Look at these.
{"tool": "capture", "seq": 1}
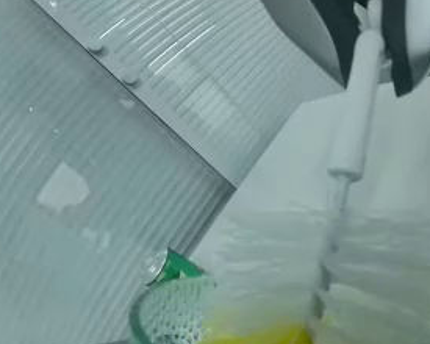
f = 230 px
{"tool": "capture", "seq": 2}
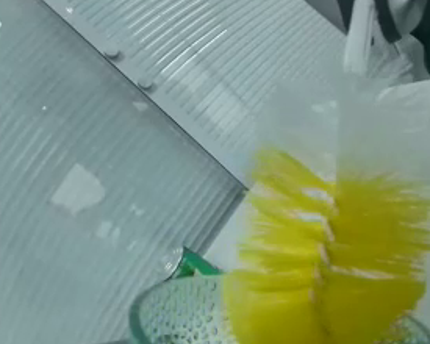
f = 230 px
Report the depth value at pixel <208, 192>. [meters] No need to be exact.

0.60

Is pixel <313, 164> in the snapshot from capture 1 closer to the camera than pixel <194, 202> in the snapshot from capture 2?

Yes.

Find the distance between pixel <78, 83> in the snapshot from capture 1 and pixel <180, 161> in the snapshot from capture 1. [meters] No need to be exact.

0.27

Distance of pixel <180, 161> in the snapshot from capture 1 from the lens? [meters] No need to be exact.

0.57

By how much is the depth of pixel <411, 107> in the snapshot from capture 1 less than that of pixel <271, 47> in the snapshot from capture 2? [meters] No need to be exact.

0.36

